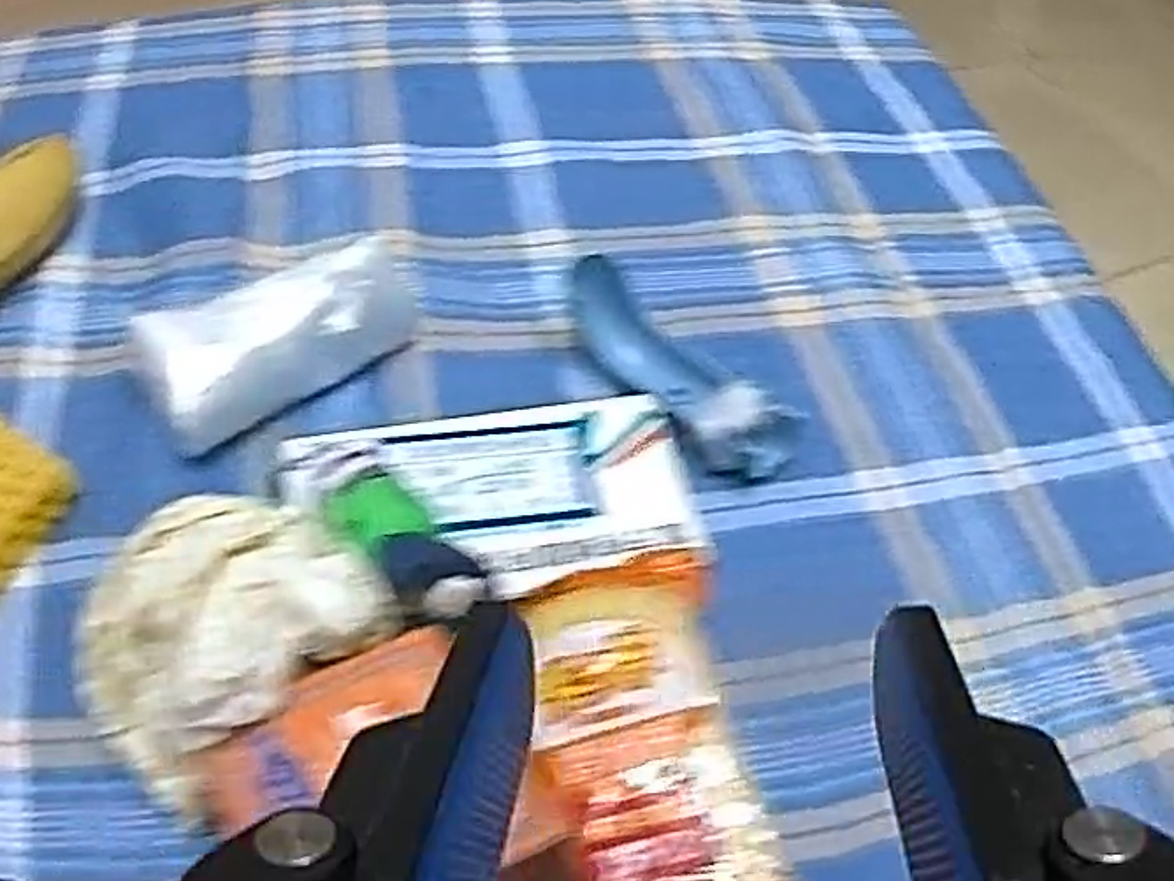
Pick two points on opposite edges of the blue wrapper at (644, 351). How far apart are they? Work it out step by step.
Actual size: about 7.2 cm
Endpoints: (568, 288), (782, 467)
Apparent size = sqrt((782 - 568)^2 + (467 - 288)^2) = 279 px
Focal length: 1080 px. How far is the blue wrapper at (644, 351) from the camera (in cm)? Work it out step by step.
Depth = focal length * actual size / apparent size = 1080 * 7.2 / 279 = 27.9 cm
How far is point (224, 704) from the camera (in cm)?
15.3
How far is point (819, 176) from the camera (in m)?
0.371
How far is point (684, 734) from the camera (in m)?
0.190
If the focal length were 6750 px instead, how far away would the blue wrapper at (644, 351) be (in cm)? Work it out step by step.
Depth = focal length * actual size / apparent size = 6750 * 7.2 / 279 = 174.2 cm
